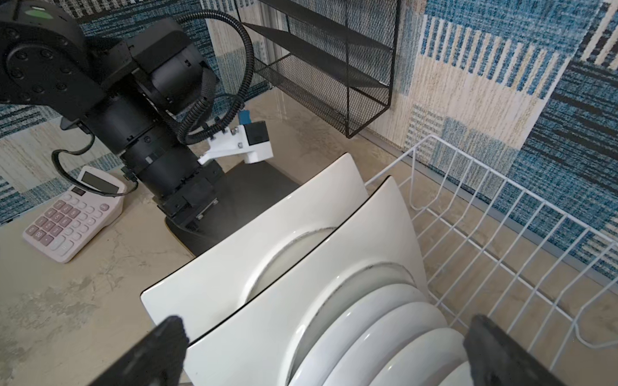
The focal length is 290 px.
pixel [553, 334] or pixel [413, 316] in front: Pixel [413, 316].
camera range to pixel [367, 237]: 245mm.
closer: pixel [534, 22] or pixel [19, 280]: Pixel [534, 22].
pixel [519, 112]-pixel [413, 70] closer to camera: Pixel [519, 112].
range pixel [534, 22] to pixel [367, 237]: 354mm.
